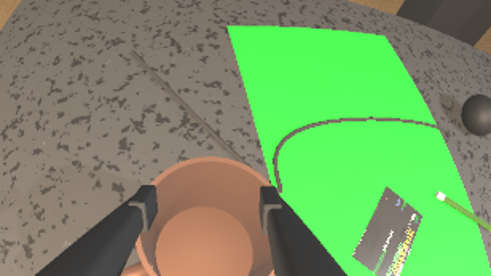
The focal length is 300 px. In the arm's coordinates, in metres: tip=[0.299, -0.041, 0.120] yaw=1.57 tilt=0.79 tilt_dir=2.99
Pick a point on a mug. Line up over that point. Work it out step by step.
Mug: at (203, 236)
Spot straight below the gripper: (197, 251)
Gap right in the image ≈ 0.004 m
Gap up in the image ≈ 0.011 m
Image right, in the arm's axes = (cos(yaw), sin(yaw)) = (cos(1.57), sin(1.57)) = (0.001, 1.000)
Image up, in the arm's axes = (-sin(yaw), cos(yaw)) = (-1.000, 0.001)
Move = gap right × image right + gap up × image up = 0.004 × (0.001, 1.000) + 0.011 × (-1.000, 0.001) = (-0.011, 0.004) m
Goal = tip + move = (0.299, -0.041) + (-0.011, 0.004) = (0.288, -0.037) m
Length of the move = √((-0.011)² + 0.004²) = 0.012 m
Lined up before moving (within 0.02 m)? 0.012 < 0.02, so yes
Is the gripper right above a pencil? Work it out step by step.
Pencil: at (464, 211)
Spot straight below the gripper: (197, 251)
Gap right in the image ≈ 0.293 m
Gap up in the image ≈ 0.034 m
Image right, in the arm's axes = (cos(yaw), sin(yaw)) = (cos(1.57), sin(1.57)) = (0.001, 1.000)
Image up, in the arm's axes = (-sin(yaw), cos(yaw)) = (-1.000, 0.001)
Move = gap right × image right + gap up × image up = 0.293 × (0.001, 1.000) + 0.034 × (-1.000, 0.001) = (-0.034, 0.293) m
Goal = tip + move = (0.299, -0.041) + (-0.034, 0.293) = (0.265, 0.252) m
Length of the move = √((-0.034)² + 0.293²) = 0.295 m
Lined up (within 0.02 m)? 0.295 ≥ 0.02, so no
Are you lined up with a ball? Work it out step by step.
Ball: at (480, 115)
Spot straight below the gripper: (197, 251)
Gap right in the image ≈ 0.347 m
Gap up in the image ≈ 0.151 m
Image right, in the arm's axes = (cos(yaw), sin(yaw)) = (cos(1.57), sin(1.57)) = (0.001, 1.000)
Image up, in the arm's axes = (-sin(yaw), cos(yaw)) = (-1.000, 0.001)
Move = gap right × image right + gap up × image up = 0.347 × (0.001, 1.000) + 0.151 × (-1.000, 0.001) = (-0.151, 0.347) m
Goal = tip + move = (0.299, -0.041) + (-0.151, 0.347) = (0.148, 0.306) m
Length of the move = √((-0.151)² + 0.347²) = 0.378 m
Lined up (within 0.02 m)? 0.378 ≥ 0.02, so no
